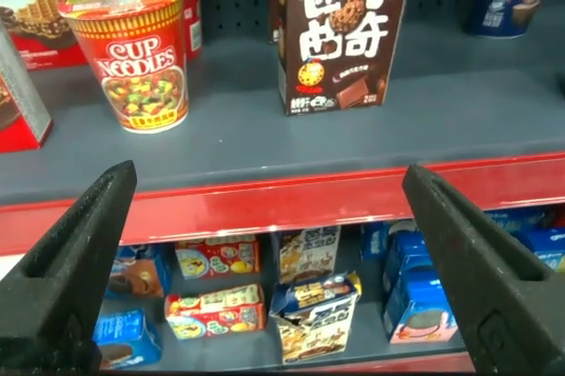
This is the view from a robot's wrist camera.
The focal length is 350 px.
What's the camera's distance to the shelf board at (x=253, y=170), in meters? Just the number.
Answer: 0.265
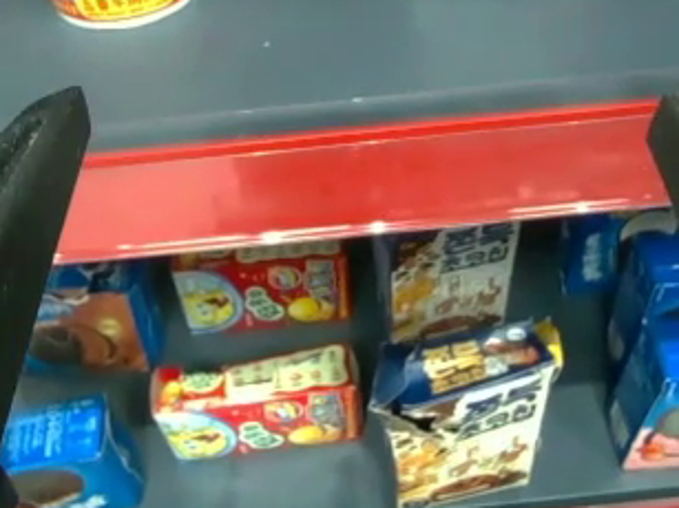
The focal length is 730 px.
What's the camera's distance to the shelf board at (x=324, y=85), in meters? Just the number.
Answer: 0.273
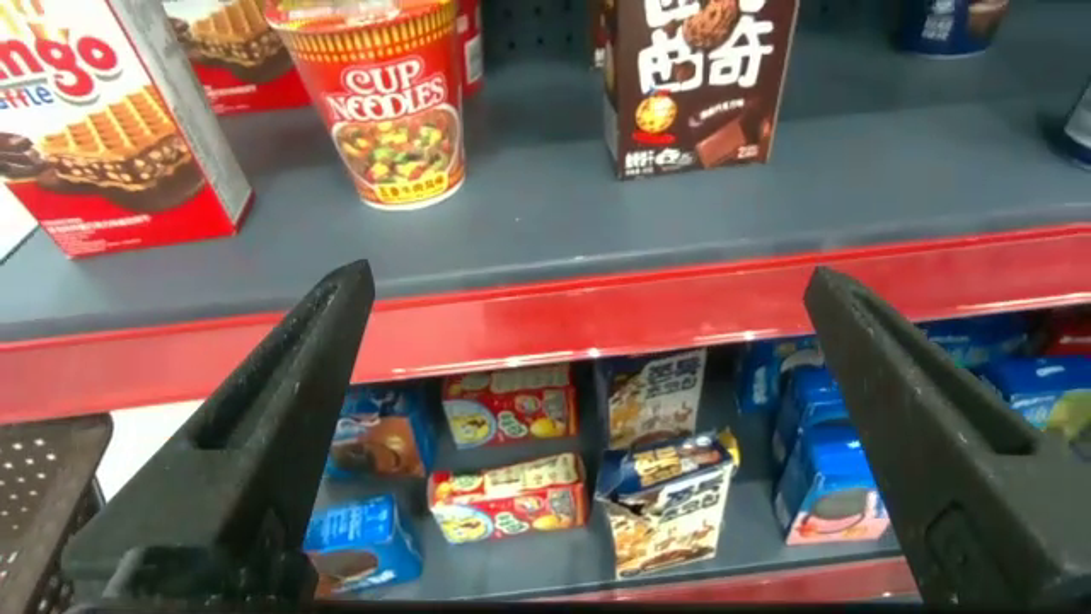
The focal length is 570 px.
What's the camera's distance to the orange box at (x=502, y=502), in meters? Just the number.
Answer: 0.572
